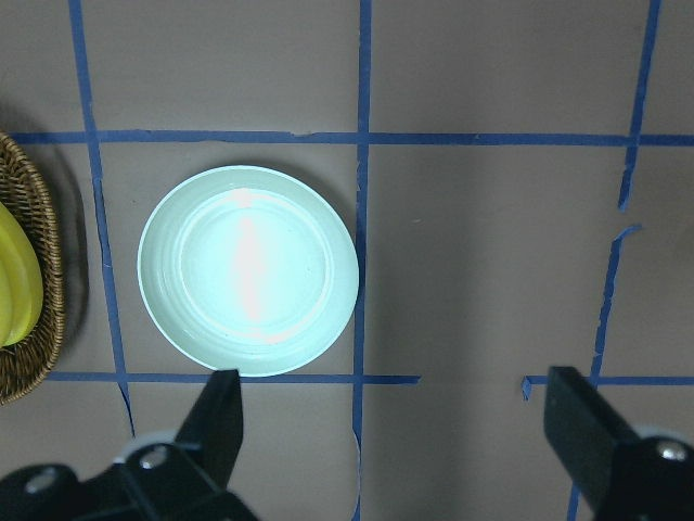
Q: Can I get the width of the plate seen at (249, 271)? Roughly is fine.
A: about 0.20 metres
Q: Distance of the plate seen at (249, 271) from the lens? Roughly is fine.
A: about 0.47 metres
